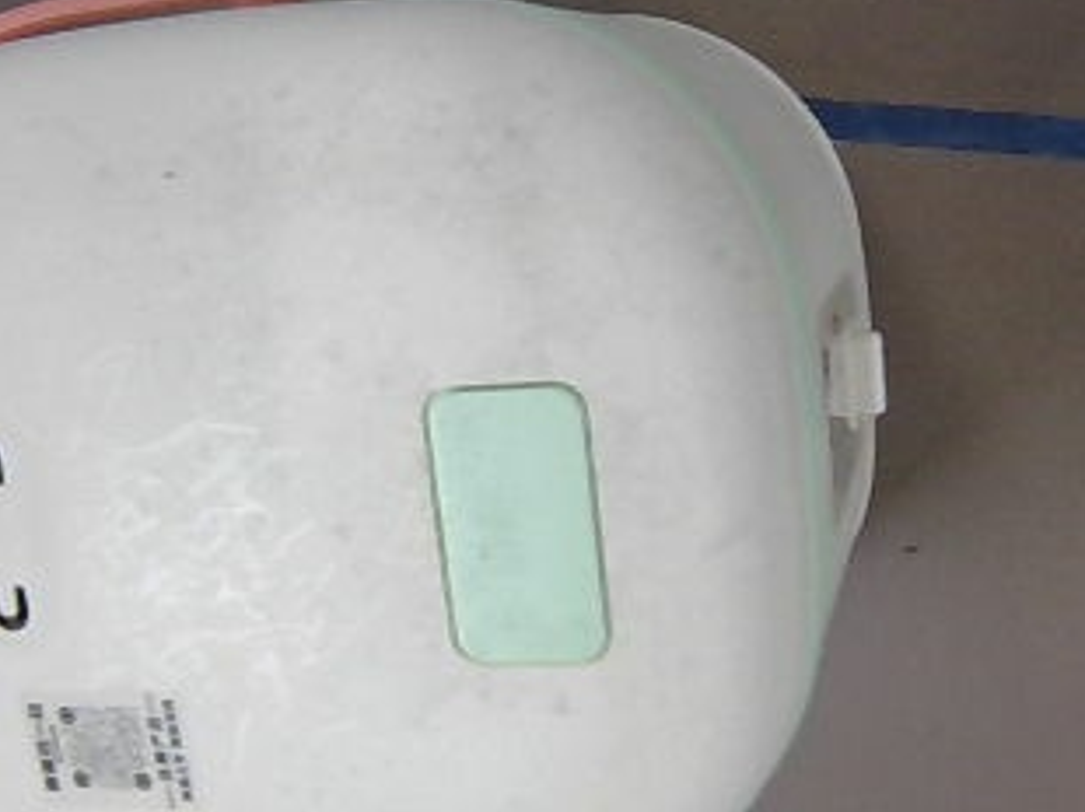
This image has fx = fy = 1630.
1. how wide would u say the pale green button at pixel (512, 449) is
(A) 1.5 centimeters
(B) 0.9 centimeters
(C) 0.6 centimeters
(D) 2.5 centimeters
(D)
2. How long would the pale green button at pixel (512, 449) be if I held it up to a ruler?
(A) 4.4 centimeters
(B) 8.4 centimeters
(C) 2.3 centimeters
(D) 16.1 centimeters
(A)
